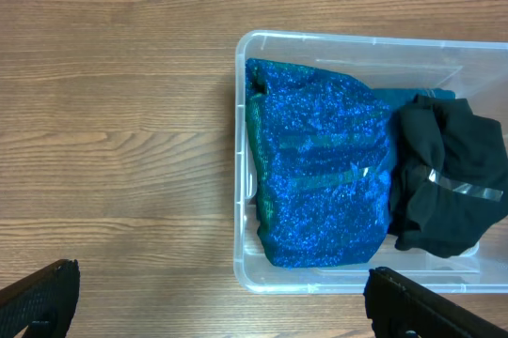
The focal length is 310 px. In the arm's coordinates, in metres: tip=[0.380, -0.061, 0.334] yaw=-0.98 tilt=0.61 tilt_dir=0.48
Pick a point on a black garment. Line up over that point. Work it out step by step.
Black garment: pixel (451, 140)
Going straight down, the gripper lands at: (205, 230)
Gap right in the image ≈ 0.276 m
Gap up in the image ≈ 0.109 m
Image right, in the arm's axes = (cos(yaw), sin(yaw)) = (cos(-0.98), sin(-0.98)) = (0.557, -0.830)
Image up, in the arm's axes = (-sin(yaw), cos(yaw)) = (0.830, 0.557)
Move = gap right × image right + gap up × image up = 0.276 × (0.557, -0.830) + 0.109 × (0.830, 0.557) = (0.244, -0.168) m
New position = tip + move = (0.380, -0.061) + (0.244, -0.168) = (0.624, -0.229) m
Distance to move = √(0.244² + (-0.168)²) = 0.296 m
Already lined up (within 0.02 m)? 0.296 ≥ 0.02, so no
